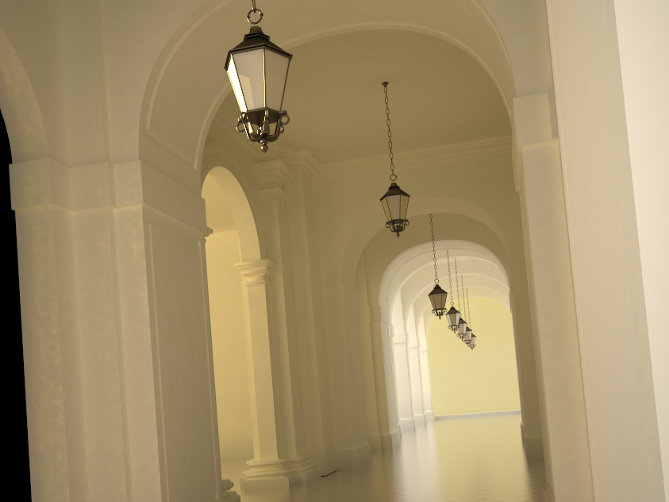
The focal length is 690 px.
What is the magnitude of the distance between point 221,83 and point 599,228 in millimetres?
6821

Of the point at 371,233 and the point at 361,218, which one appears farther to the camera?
the point at 371,233

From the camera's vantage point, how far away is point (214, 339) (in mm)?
20440

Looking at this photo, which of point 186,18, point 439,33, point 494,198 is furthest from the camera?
point 494,198

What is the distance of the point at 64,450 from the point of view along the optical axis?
20.5 ft

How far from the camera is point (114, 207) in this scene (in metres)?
6.96

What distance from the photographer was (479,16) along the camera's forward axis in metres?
6.80

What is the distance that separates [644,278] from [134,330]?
5.90 meters

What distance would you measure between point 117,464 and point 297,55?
6689 millimetres

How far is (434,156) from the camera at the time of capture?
15.0m

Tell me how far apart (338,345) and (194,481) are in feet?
26.2

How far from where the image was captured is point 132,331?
22.1 feet

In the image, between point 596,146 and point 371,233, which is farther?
point 371,233

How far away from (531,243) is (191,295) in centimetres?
373

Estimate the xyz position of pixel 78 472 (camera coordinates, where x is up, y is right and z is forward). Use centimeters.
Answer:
(-207, -241, 637)

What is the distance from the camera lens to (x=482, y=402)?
129 feet

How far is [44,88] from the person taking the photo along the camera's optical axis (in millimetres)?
6960

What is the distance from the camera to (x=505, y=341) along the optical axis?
39.8m

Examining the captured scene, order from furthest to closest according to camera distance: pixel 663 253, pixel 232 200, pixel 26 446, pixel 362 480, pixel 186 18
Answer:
pixel 232 200, pixel 362 480, pixel 186 18, pixel 26 446, pixel 663 253

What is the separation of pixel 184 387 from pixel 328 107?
6864 mm

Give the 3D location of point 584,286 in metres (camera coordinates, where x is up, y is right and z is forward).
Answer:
(-0.13, 0.91, 2.51)

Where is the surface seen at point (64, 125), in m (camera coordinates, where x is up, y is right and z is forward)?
(1.20, -2.64, 7.17)
